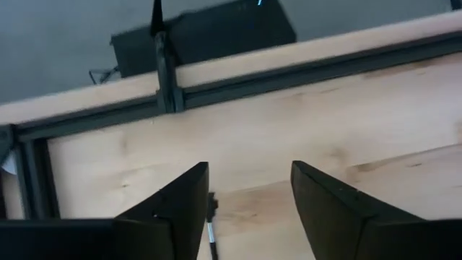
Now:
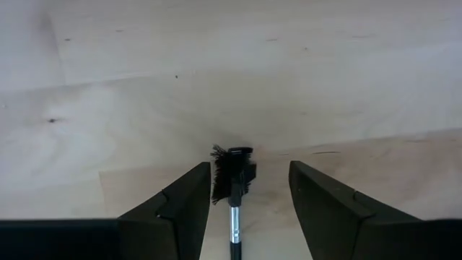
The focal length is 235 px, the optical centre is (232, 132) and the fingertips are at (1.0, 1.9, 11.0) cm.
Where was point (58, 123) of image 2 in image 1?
[127, 187]
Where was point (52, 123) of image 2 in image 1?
[124, 187]
